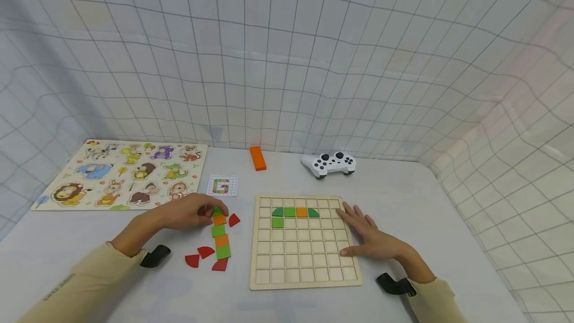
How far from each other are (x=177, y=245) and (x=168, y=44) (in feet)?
1.392

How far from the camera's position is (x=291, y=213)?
1.671 ft

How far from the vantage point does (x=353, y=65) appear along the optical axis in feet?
1.516

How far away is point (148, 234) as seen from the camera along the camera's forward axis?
1.116 feet

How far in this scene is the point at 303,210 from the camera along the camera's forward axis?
519mm

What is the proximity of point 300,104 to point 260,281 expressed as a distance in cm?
43.4

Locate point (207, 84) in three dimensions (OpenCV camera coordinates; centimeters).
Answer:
(-19.3, -18.8, 46.9)

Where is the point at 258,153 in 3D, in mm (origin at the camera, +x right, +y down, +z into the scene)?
(-107, -25, 612)

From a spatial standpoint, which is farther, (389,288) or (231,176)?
(231,176)

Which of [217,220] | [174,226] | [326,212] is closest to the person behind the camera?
[174,226]

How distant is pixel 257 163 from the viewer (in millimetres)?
594

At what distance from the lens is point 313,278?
0.423 m

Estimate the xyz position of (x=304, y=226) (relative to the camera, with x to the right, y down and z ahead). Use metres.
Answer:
(0.018, 0.164, 0.495)

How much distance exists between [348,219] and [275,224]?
6.94 inches

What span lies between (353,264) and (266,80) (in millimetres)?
478

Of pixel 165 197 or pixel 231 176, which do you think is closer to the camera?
pixel 165 197

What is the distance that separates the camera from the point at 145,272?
0.377m

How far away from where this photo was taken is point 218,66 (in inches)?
17.39

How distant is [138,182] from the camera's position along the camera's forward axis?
495 mm

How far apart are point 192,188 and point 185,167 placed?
0.076 meters

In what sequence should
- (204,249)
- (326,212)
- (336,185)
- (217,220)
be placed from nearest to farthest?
(204,249) < (217,220) < (326,212) < (336,185)

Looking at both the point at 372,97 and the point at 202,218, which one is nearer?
the point at 202,218

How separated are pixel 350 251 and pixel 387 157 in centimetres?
39.0
